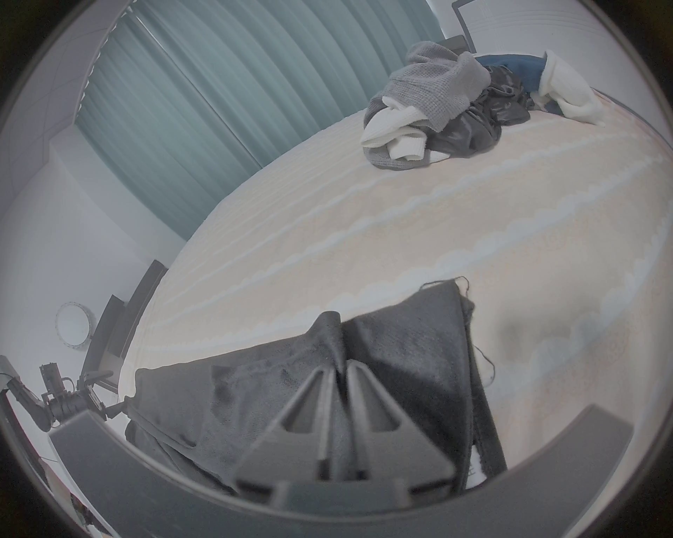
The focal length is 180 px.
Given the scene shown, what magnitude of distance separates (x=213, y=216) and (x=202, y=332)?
99.1cm

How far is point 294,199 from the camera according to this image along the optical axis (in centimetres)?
32.1

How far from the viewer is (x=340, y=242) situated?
0.577 feet

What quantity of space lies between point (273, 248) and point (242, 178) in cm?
164.3

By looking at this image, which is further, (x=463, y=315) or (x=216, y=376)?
(x=216, y=376)

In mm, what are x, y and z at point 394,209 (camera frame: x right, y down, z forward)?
(56, -57, 165)

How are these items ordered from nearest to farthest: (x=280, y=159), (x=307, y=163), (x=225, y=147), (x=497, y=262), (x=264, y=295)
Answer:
1. (x=497, y=262)
2. (x=264, y=295)
3. (x=307, y=163)
4. (x=280, y=159)
5. (x=225, y=147)

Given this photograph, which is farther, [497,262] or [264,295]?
[264,295]

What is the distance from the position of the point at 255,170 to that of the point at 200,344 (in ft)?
5.33

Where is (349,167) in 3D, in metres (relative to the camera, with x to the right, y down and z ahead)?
(0.023, -0.172, 0.285)

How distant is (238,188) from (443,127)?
4.266 ft

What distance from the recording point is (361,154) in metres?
0.30

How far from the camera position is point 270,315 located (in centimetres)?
16.5

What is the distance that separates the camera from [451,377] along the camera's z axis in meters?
0.06

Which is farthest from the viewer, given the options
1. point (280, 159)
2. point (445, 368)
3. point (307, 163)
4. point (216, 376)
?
point (280, 159)

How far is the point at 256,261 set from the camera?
9.78 inches

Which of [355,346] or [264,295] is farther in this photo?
[264,295]

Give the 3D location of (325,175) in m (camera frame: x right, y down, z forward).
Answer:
(-0.021, -0.179, 0.322)

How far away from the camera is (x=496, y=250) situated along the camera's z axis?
0.309ft

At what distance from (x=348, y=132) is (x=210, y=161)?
1521 mm

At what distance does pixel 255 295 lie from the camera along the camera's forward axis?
0.649ft

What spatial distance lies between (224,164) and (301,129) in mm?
773

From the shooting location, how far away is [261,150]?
126.1 cm
